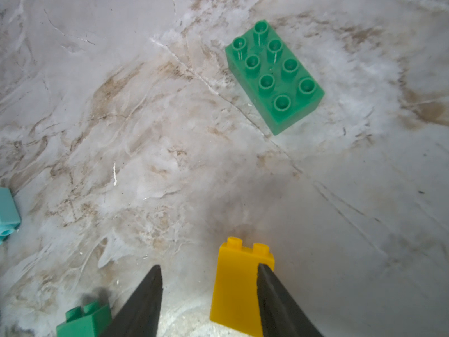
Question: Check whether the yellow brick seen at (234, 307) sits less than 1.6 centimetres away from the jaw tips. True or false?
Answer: false

